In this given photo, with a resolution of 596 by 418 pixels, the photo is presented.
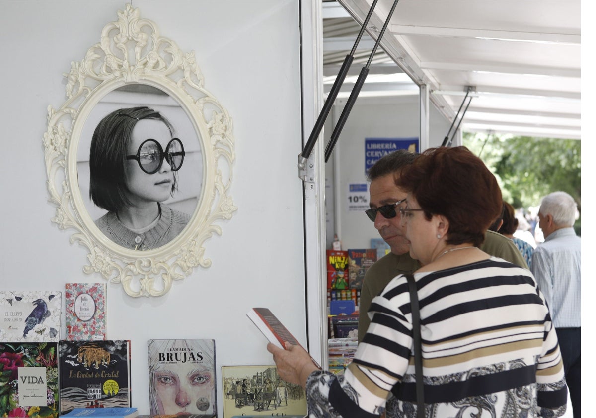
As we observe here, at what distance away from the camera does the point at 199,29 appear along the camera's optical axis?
248cm

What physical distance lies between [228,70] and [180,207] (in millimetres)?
578

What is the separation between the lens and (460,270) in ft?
5.42

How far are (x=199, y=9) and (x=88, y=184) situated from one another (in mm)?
845

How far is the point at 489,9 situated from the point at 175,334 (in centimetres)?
244

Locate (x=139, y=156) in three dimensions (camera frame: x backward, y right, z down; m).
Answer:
(-2.51, -0.64, -0.21)

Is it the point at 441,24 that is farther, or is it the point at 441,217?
the point at 441,24

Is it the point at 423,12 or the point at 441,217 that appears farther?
the point at 423,12

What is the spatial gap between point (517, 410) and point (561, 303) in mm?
3168

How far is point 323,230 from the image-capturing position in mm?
2461

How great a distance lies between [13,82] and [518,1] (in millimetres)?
2514

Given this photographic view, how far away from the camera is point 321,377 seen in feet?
5.79

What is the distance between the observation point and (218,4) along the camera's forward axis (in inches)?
97.3

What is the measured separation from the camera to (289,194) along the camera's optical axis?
2.40m

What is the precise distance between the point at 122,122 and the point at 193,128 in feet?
0.98

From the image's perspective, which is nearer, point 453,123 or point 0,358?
point 0,358

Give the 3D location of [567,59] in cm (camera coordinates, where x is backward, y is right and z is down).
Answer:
(-450, 195, -108)

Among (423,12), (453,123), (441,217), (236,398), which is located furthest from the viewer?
(453,123)

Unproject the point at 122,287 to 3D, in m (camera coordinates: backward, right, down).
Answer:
(-2.51, -0.71, 0.32)

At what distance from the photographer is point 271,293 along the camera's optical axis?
7.88 feet

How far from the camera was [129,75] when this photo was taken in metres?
2.51

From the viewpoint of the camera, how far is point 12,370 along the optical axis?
2.57m

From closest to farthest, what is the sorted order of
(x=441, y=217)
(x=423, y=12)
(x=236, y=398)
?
(x=441, y=217), (x=236, y=398), (x=423, y=12)
